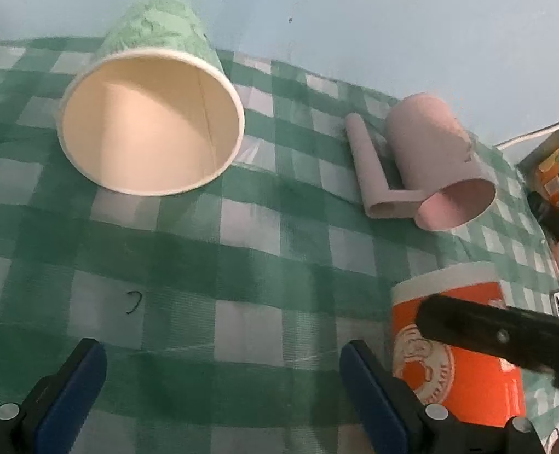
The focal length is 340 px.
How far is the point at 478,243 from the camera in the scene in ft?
0.958

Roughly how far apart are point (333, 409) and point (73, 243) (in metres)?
0.157

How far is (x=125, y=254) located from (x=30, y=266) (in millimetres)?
48

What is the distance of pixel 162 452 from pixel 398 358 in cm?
11.4

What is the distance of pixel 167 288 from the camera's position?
0.150m

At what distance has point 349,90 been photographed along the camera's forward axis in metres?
0.315

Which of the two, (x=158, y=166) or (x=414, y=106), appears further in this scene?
(x=414, y=106)

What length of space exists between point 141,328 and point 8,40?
0.881ft

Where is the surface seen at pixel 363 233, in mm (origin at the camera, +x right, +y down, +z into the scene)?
(57, 4, 223)

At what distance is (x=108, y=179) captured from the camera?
15.5 centimetres

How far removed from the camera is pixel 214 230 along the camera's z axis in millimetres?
176

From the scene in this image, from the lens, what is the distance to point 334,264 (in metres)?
0.200

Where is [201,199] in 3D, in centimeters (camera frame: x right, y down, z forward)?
(-4.3, -1.5, 18.2)

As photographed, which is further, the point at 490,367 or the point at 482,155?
the point at 482,155

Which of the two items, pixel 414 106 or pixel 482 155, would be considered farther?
pixel 482 155

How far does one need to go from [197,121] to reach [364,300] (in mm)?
141

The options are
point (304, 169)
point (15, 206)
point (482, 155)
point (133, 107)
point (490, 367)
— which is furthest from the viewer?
point (482, 155)

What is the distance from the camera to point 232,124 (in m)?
0.148

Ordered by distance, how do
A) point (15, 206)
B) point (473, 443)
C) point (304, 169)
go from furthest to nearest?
point (304, 169) → point (15, 206) → point (473, 443)

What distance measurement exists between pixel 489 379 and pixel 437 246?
15.8 centimetres

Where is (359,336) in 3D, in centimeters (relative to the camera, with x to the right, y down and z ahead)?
(4.8, 6.2, 18.4)

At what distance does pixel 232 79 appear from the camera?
248 mm

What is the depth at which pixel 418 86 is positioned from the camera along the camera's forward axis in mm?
332
